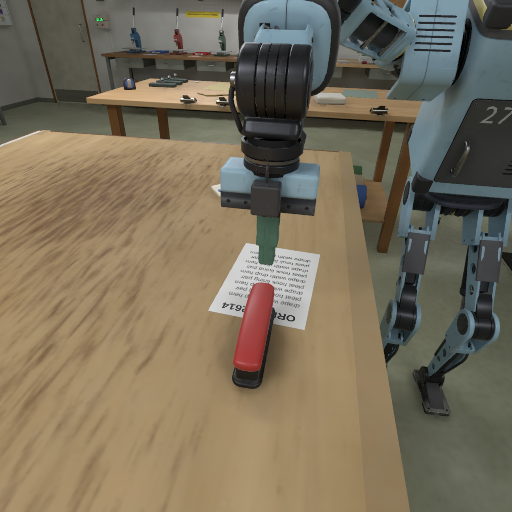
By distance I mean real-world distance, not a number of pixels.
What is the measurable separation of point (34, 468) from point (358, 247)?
0.603 m

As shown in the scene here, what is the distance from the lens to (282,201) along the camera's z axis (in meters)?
0.406

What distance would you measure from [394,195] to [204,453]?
1.984 m

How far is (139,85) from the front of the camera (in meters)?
2.401

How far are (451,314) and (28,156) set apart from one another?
195.3 cm

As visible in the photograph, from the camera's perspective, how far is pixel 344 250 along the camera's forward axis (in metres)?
0.703

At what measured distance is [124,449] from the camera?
0.369 meters

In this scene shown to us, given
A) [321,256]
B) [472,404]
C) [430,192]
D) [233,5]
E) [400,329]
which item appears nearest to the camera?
[321,256]

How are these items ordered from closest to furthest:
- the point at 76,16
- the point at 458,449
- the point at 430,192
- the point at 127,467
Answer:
1. the point at 127,467
2. the point at 430,192
3. the point at 458,449
4. the point at 76,16

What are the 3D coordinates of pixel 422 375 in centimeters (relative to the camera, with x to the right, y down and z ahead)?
(65.8, 47.3, 140.2)

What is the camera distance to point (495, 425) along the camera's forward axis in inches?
51.53

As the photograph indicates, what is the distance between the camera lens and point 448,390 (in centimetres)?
143.1

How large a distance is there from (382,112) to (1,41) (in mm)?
6185

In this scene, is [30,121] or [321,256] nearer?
[321,256]

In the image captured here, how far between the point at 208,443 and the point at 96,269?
1.274 ft

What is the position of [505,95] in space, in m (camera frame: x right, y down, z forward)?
(0.513, -0.330, 0.730)

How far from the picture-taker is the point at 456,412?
135.0cm

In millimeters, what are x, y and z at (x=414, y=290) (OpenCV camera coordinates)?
(493, 107, 1102)

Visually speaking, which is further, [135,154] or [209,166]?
[135,154]

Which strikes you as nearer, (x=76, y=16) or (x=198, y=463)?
(x=198, y=463)

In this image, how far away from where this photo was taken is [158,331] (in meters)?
0.509

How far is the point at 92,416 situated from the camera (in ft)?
1.307

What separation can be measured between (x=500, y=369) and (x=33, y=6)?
7.191m
